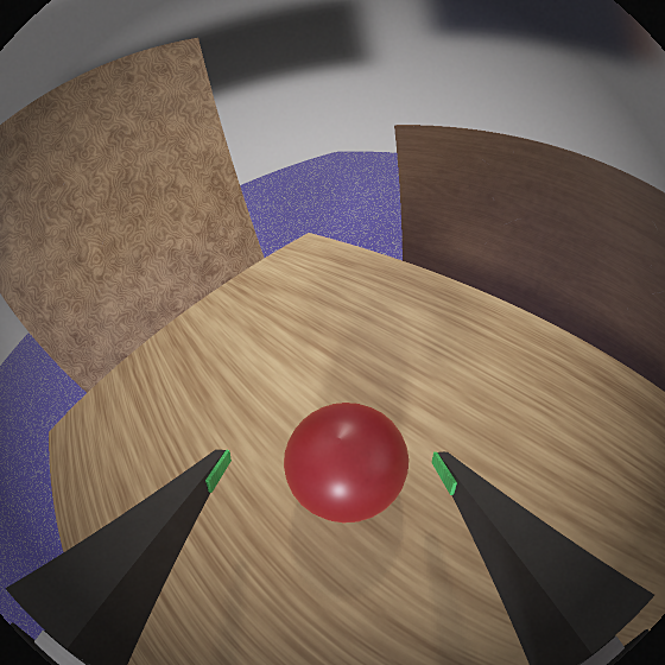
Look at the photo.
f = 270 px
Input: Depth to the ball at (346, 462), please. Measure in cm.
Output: 10.3 cm
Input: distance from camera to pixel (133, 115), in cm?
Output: 26.8 cm
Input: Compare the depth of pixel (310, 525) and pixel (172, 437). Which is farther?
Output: pixel (172, 437)
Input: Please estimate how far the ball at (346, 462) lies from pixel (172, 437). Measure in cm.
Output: 17.1 cm
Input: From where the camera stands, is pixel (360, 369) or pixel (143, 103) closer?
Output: pixel (360, 369)
